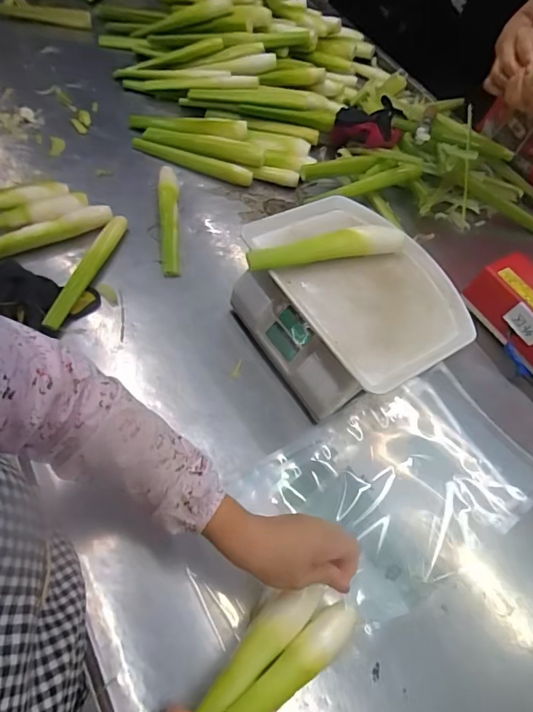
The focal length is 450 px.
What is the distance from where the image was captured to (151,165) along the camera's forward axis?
2.741ft

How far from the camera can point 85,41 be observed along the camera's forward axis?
3.475 feet

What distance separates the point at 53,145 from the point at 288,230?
0.508m

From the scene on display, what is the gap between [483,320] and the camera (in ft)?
2.414

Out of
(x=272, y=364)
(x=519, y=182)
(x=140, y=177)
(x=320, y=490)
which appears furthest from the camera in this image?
(x=519, y=182)

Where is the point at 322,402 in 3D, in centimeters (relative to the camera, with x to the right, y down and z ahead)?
(7.3, 6.3, 59.2)

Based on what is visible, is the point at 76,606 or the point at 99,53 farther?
the point at 99,53

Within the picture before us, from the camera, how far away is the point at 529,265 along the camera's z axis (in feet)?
2.404

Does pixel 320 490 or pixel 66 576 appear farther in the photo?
pixel 320 490

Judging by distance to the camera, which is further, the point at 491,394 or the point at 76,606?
the point at 491,394

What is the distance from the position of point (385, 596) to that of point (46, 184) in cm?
77.0

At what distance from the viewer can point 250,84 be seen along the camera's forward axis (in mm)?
926

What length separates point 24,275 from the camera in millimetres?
630

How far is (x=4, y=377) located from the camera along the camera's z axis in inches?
11.67

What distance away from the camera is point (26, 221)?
2.227ft

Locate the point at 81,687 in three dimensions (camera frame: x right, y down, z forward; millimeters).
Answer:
(-167, 300, 389)

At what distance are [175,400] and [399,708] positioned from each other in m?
0.431

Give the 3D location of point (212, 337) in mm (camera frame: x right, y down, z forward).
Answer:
(-80, -26, 664)

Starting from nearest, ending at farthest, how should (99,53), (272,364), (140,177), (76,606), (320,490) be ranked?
(76,606) → (320,490) → (272,364) → (140,177) → (99,53)

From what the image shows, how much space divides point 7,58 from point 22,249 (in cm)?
56.3

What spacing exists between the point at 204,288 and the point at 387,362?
1.026 feet

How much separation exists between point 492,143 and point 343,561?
0.893m

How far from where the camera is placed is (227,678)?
15.41 inches
